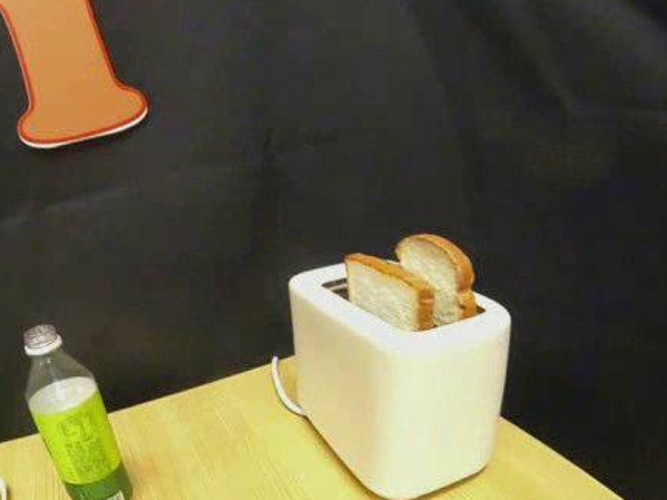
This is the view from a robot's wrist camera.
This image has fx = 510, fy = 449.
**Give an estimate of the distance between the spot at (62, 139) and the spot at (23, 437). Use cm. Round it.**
47 centimetres

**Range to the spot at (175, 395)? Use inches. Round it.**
24 inches

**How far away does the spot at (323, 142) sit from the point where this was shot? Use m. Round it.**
0.70 metres

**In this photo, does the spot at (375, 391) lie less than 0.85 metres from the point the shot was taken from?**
yes

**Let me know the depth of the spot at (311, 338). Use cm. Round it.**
46 centimetres

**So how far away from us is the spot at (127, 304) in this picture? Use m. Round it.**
0.59 metres

